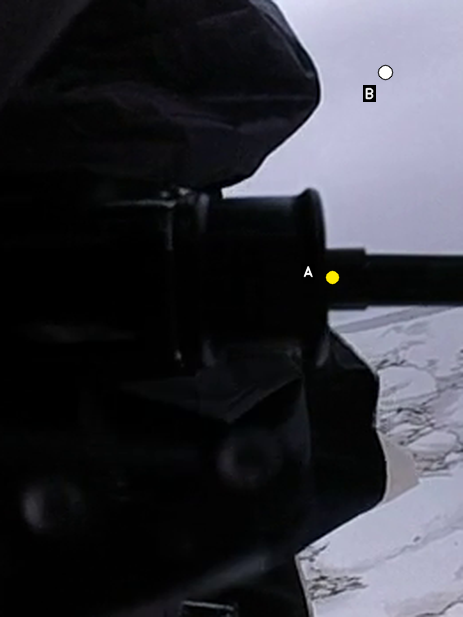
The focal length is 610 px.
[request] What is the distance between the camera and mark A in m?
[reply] 0.079 meters
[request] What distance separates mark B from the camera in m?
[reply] 0.540 meters
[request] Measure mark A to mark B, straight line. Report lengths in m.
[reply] 0.528 meters
